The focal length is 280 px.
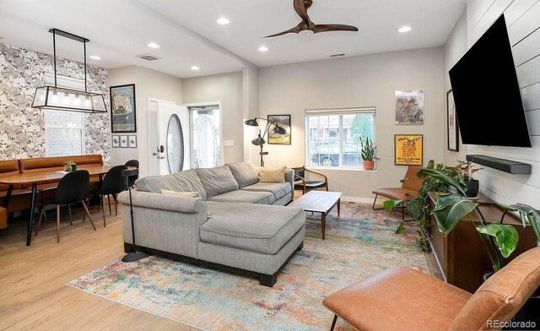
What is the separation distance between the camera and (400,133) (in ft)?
17.1

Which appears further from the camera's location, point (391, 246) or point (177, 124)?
point (177, 124)

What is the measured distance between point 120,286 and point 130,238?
2.30 feet

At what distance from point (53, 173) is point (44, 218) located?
84 cm

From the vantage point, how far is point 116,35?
4.02m

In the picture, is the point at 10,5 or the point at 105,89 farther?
the point at 105,89

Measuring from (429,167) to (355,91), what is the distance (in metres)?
2.55

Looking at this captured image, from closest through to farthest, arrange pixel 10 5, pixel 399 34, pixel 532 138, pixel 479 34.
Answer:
pixel 532 138 → pixel 479 34 → pixel 10 5 → pixel 399 34

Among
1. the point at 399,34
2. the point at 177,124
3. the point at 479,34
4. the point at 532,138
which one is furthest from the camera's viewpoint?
the point at 177,124

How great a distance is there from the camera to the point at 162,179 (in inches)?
129

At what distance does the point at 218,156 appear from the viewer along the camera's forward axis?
22.1 feet

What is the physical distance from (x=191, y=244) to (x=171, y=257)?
35cm

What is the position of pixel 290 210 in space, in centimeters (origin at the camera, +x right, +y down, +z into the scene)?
(21, 46, 289)

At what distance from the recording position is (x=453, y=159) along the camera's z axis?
4246 mm

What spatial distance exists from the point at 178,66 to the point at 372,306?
5.51 m

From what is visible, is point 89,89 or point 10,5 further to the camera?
point 89,89

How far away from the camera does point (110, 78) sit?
583 cm

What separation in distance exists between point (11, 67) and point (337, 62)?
18.0 feet

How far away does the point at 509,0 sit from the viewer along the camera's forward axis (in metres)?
2.01

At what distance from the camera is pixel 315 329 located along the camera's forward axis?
1.81 m

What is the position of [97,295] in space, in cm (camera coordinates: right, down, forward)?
(-137, 102, 225)

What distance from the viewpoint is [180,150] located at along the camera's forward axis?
257 inches

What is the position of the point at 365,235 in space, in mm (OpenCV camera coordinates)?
(1211, 880, 3598)
